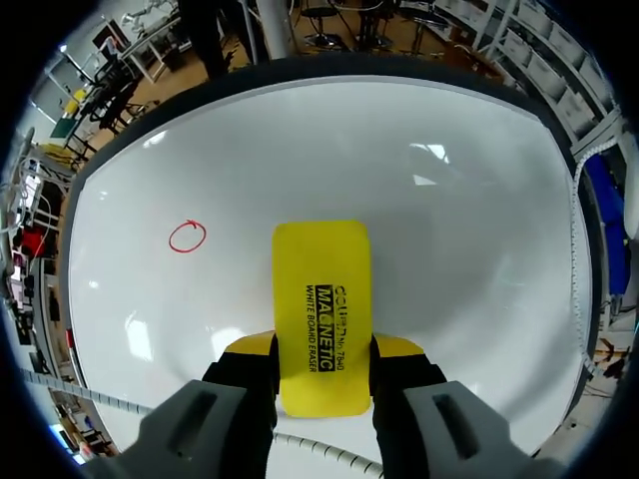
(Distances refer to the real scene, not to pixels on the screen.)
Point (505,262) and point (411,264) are 9.2 centimetres apart.
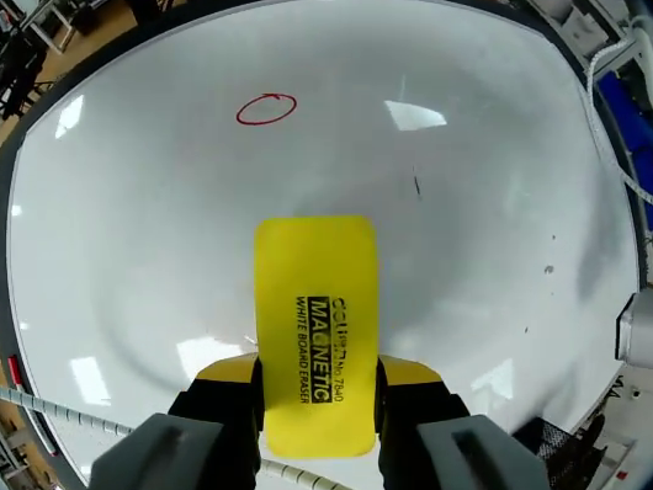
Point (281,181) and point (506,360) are 21.0 centimetres apart.
